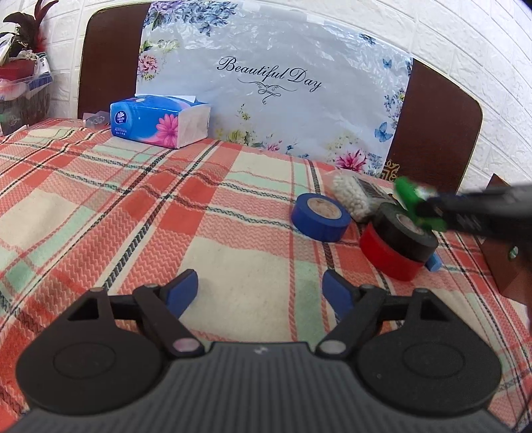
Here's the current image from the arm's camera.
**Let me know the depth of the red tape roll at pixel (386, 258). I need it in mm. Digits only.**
194

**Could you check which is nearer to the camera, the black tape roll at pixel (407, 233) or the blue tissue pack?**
black tape roll

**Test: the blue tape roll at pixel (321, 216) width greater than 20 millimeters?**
yes

